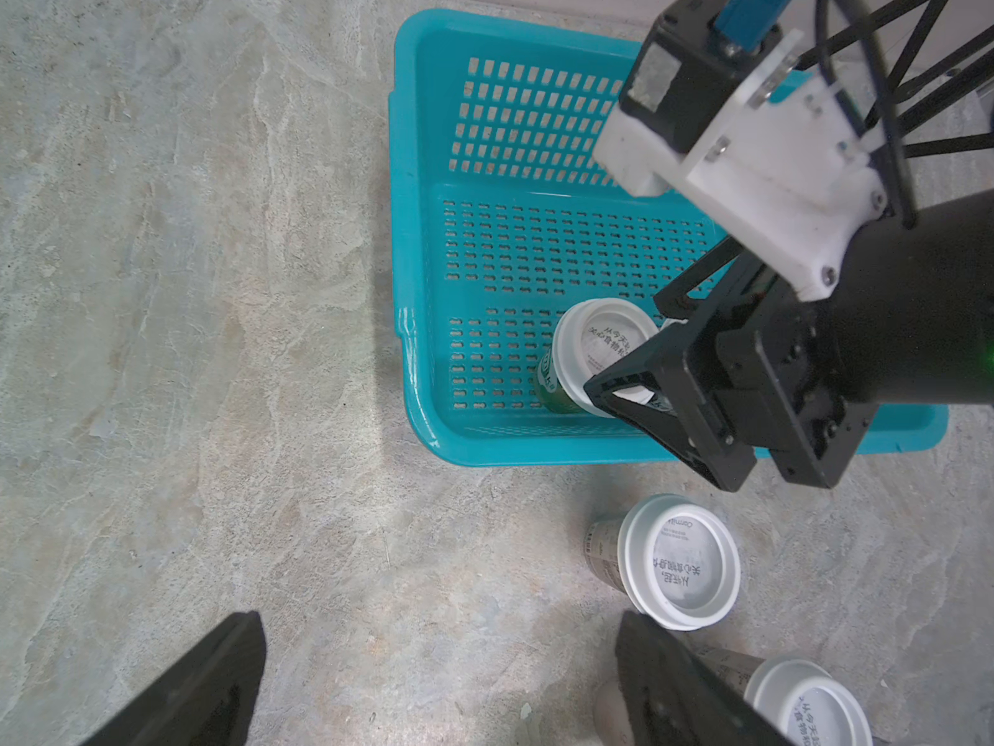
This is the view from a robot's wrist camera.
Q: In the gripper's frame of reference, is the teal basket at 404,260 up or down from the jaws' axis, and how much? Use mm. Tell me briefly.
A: The gripper should go 46 millimeters up.
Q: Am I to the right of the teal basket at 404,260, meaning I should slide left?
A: Yes
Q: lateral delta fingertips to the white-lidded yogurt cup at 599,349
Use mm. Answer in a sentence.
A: The lateral offset of the white-lidded yogurt cup at 599,349 from the gripper fingertips is 98 millimeters right.
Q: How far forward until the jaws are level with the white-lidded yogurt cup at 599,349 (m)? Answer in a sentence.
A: In the gripper's forward direction, the gap from the tips to the white-lidded yogurt cup at 599,349 measures 0.183 meters.
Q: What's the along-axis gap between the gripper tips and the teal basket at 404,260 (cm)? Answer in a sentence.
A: Along where the gripper points, the separation between its tips and the teal basket at 404,260 is 16.1 centimeters.
